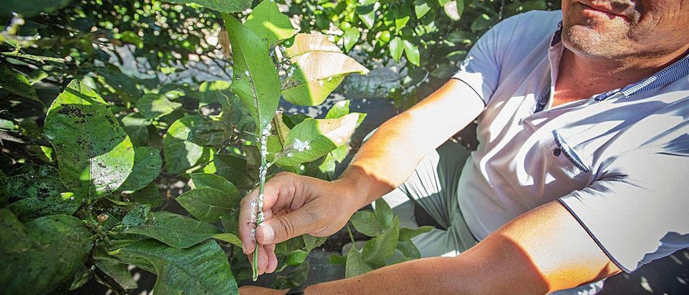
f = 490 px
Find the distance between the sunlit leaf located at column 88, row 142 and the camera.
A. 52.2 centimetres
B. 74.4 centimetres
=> A. 52.2 centimetres
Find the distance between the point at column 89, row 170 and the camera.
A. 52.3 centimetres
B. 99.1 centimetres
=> A. 52.3 centimetres
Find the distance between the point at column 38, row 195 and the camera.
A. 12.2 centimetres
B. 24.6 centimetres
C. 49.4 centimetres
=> C. 49.4 centimetres
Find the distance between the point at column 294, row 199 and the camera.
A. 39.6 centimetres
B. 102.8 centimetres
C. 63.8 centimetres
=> C. 63.8 centimetres
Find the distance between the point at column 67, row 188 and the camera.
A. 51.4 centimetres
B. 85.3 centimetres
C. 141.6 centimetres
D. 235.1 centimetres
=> A. 51.4 centimetres
